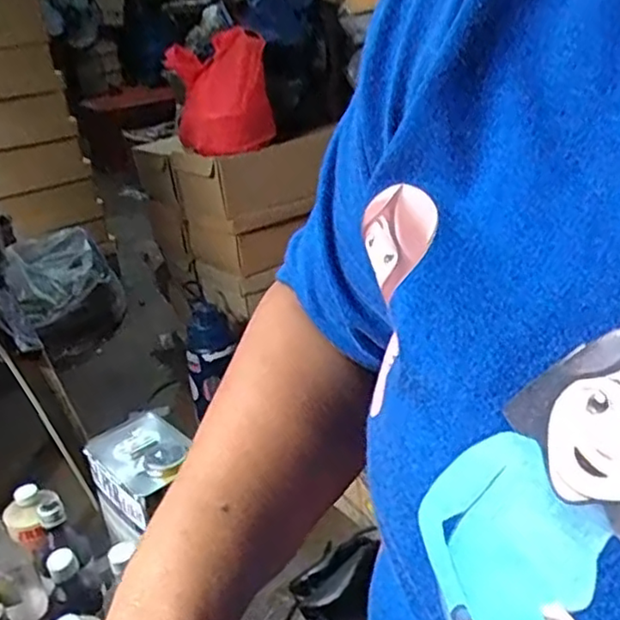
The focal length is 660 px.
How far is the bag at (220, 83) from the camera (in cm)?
111.7
